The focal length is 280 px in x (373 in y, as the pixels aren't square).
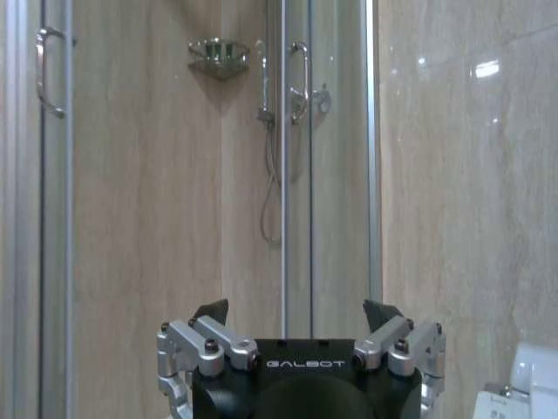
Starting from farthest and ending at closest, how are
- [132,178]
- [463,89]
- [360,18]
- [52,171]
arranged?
[132,178]
[360,18]
[463,89]
[52,171]

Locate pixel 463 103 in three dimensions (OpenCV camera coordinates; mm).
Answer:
(549, -249, 831)

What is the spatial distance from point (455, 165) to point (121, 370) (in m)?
1.34

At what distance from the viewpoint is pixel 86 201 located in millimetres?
1060

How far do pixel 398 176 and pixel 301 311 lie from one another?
54.4 cm

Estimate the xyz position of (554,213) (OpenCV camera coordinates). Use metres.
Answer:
(0.696, -0.003, 0.705)

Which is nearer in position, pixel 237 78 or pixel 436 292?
pixel 436 292

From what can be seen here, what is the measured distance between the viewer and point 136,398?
1178mm

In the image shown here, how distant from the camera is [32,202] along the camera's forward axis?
874 mm

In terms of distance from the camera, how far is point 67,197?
632 millimetres

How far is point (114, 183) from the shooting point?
1135 millimetres

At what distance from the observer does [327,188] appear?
1.11m

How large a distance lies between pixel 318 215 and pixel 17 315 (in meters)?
1.02

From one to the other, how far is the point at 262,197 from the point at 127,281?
63.3 cm

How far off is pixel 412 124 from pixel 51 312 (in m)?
1.07

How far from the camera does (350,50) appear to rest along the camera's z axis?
1.05 metres

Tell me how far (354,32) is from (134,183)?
99.0 centimetres

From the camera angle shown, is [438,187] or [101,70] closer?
[438,187]

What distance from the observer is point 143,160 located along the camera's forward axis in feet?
4.01

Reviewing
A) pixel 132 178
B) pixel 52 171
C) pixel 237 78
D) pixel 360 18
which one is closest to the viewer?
pixel 52 171

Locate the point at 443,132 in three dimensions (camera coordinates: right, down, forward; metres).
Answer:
(0.505, -0.190, 0.860)

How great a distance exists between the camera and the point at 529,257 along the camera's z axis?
0.73m

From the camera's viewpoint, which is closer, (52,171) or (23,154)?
(52,171)
